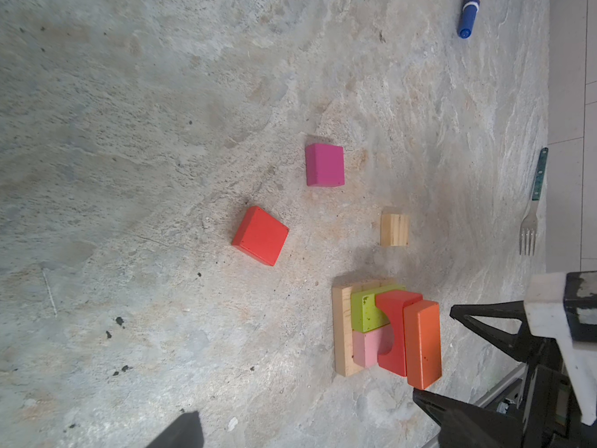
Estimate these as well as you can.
Input: Would the centre of the photo get closer to the small tan block @ x=393, y=230 if the small tan block @ x=393, y=230 were nudged slightly leftward?
Output: yes
Input: If you extend the line from the red arch @ x=393, y=313 through the red cube @ x=261, y=235 beyond the red cube @ x=261, y=235, does it keep heading left or right horizontally?
Output: left
Input: Poking the small tan block @ x=393, y=230 so it drifts toward the red cube @ x=261, y=235: left or right side, as the camera sees it?
Output: right
Input: If the red arch @ x=393, y=313 were removed, would the number of items to the right of the gripper, from the camera's view, go down?
Output: yes
